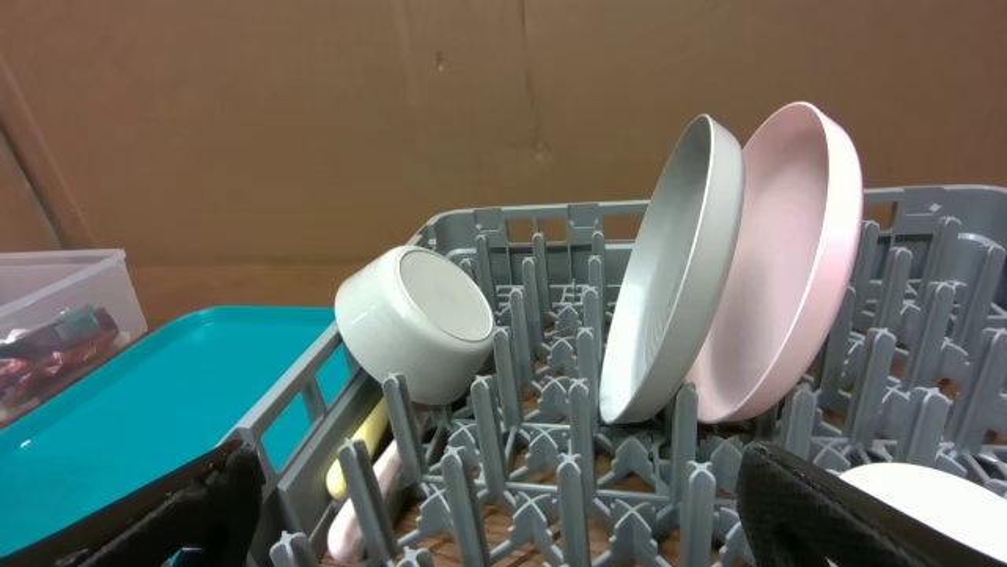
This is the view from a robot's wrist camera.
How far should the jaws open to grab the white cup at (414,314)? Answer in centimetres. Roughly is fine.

about 11 centimeters

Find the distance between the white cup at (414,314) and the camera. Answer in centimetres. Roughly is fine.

about 31 centimeters

